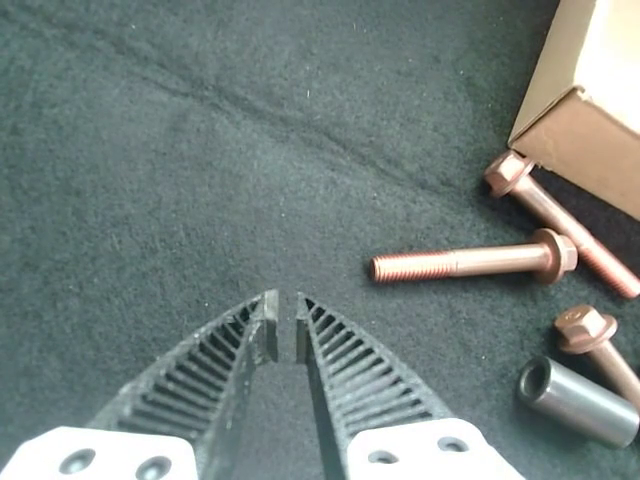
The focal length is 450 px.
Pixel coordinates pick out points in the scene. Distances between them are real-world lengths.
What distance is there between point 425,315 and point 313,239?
0.045 metres

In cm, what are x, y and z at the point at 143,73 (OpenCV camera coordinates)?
(-5.8, -5.6, 15.9)

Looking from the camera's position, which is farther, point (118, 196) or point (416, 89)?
point (416, 89)

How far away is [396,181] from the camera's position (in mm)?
165

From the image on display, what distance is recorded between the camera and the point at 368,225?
15.8cm

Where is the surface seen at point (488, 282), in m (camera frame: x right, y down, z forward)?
(0.062, 0.017, 0.161)

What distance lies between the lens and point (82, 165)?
14.5 cm

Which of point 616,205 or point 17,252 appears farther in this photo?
point 616,205

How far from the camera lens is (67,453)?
0.230 feet

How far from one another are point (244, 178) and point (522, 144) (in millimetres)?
105

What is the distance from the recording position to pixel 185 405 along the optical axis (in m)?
0.085

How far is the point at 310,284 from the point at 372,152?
5.5 cm

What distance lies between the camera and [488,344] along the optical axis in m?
0.154

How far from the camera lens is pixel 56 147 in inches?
5.72

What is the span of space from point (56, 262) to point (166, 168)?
0.044 m

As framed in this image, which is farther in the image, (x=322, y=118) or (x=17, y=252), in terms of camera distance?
(x=322, y=118)

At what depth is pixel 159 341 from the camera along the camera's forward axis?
0.135 m

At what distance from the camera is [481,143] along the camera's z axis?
177mm

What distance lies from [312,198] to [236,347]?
6.6 centimetres

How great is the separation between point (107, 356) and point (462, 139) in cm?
14.4

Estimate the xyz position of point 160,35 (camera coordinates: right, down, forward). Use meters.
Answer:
(-0.054, -0.072, 0.164)
